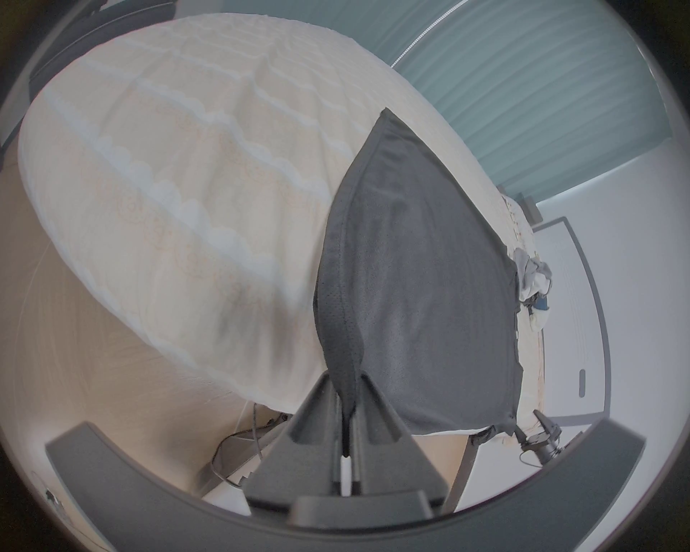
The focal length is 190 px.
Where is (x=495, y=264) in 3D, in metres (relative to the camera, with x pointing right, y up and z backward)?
(0.338, 0.026, -0.347)

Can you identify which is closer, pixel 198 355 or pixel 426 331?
pixel 198 355

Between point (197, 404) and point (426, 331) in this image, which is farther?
point (197, 404)

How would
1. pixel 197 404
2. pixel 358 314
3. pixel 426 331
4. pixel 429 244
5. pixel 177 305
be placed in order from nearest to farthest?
pixel 177 305, pixel 358 314, pixel 426 331, pixel 429 244, pixel 197 404

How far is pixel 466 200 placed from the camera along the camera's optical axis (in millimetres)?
323

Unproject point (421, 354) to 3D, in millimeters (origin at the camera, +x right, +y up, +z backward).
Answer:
(71, -72, -156)

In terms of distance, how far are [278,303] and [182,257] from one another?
2.33 inches

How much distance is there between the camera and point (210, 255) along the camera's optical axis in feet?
0.288

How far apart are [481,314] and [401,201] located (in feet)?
0.709

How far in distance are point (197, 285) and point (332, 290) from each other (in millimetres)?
73

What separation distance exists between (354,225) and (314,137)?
10.2 centimetres

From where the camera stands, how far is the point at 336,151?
166 millimetres

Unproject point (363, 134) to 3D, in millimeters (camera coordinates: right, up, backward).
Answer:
(25, 179, -202)

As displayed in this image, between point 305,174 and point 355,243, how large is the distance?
7.0 cm

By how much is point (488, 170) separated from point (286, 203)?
1.916 meters

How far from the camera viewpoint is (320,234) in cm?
13.2

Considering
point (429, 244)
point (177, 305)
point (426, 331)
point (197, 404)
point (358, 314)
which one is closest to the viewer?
point (177, 305)

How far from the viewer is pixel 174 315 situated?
7.6cm

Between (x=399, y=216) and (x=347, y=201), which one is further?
(x=399, y=216)

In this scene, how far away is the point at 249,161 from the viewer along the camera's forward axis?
0.374 feet

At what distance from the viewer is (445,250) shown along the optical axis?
22.3 cm

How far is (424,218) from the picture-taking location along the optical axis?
0.211 m

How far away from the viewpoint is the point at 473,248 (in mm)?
286
